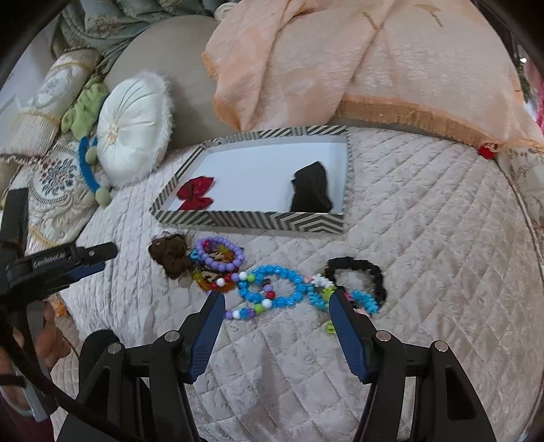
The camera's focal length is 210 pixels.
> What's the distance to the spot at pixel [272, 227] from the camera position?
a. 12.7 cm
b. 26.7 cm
b
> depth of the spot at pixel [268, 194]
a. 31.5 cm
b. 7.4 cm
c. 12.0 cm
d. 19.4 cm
a
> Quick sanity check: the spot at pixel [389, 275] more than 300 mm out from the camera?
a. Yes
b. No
b
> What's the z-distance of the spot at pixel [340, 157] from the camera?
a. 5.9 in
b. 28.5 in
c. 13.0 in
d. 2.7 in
c
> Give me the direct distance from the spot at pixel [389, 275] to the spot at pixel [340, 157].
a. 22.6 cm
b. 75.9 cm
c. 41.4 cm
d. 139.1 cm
a
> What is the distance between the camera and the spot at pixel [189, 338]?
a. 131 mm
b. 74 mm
b
